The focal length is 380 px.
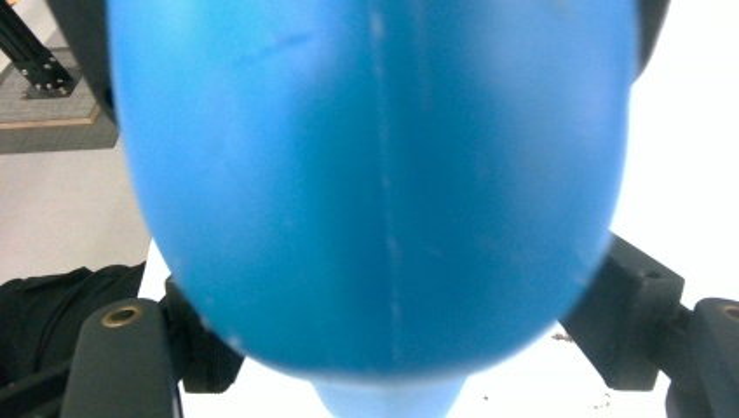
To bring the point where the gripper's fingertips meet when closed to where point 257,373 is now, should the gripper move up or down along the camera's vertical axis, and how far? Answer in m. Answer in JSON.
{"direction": "down", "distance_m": 0.075}

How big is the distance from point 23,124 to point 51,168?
0.247 metres

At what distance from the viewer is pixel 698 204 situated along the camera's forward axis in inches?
9.14

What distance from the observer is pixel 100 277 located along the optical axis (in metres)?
0.370

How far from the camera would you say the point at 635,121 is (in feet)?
0.898

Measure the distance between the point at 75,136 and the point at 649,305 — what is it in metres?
1.542

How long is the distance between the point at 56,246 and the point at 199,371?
1214mm

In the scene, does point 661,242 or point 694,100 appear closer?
point 661,242

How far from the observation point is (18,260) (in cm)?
97.5

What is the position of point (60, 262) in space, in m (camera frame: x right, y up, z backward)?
(-0.794, -0.135, -0.968)

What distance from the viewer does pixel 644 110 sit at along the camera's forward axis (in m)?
0.279

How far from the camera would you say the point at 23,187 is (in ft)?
3.645

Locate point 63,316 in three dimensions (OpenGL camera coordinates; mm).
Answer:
(-273, -95, -337)

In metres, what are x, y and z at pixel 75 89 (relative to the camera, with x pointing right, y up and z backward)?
(-1.021, 0.421, -1.312)

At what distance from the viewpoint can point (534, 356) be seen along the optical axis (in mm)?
189

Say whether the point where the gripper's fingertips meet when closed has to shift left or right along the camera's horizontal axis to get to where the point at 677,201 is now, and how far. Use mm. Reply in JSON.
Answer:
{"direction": "right", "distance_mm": 184}

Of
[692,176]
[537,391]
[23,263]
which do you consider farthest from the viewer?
[23,263]

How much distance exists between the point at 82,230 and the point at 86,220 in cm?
3.4

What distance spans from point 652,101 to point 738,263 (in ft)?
0.441

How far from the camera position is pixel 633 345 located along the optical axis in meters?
0.073

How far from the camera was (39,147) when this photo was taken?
47.13 inches

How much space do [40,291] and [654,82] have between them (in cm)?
56.4

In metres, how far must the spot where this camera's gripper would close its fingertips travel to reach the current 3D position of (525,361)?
0.123

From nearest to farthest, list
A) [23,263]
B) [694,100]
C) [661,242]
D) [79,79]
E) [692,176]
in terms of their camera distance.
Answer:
[661,242]
[692,176]
[694,100]
[23,263]
[79,79]

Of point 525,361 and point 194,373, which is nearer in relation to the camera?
point 194,373

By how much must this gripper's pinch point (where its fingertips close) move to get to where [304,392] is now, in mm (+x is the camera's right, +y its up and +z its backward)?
(-40, -82, -73)

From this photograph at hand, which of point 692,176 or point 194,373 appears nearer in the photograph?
point 194,373
